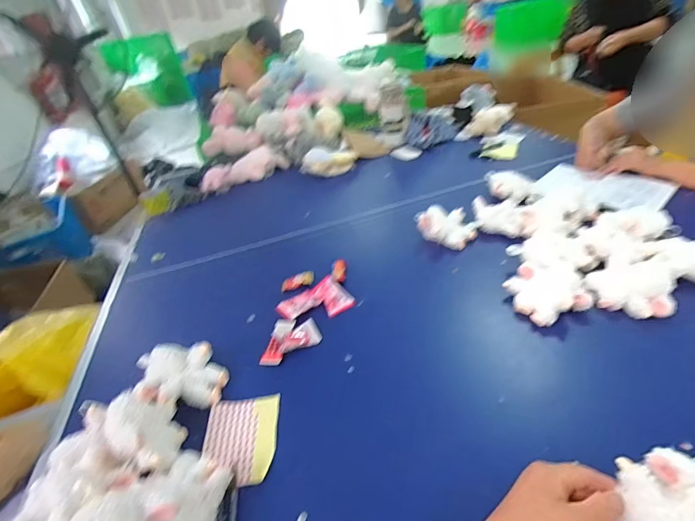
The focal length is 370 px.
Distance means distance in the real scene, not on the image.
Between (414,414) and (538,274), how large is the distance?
328 millimetres

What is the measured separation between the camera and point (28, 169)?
1767mm

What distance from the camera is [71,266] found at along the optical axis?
1550 millimetres

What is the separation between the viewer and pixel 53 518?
1.223 feet

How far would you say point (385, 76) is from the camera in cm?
157.7

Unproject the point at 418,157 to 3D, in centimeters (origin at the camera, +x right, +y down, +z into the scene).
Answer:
(23.5, -33.9, 122.2)

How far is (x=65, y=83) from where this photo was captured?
191.6cm

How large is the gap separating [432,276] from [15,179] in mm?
2006

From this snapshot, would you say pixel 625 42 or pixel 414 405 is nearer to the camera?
pixel 414 405

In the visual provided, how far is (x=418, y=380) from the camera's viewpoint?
557mm

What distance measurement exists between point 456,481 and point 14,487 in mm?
588

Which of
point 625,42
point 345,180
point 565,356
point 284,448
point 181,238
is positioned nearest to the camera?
point 284,448

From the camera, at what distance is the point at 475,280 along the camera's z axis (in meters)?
0.704

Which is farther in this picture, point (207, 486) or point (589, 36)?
point (589, 36)

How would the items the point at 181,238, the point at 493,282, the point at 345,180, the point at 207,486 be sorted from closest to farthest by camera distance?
1. the point at 207,486
2. the point at 493,282
3. the point at 181,238
4. the point at 345,180

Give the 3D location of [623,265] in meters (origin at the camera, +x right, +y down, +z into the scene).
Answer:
(0.456, 0.009, 0.613)

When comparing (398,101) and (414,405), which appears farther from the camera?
(398,101)

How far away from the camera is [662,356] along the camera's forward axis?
20.33 inches

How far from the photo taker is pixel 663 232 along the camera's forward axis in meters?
0.687

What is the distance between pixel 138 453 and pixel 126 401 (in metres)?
0.078

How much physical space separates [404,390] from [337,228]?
1.680 feet

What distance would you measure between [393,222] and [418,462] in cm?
56.1

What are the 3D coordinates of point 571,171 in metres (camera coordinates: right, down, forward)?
(0.579, -0.230, 0.960)
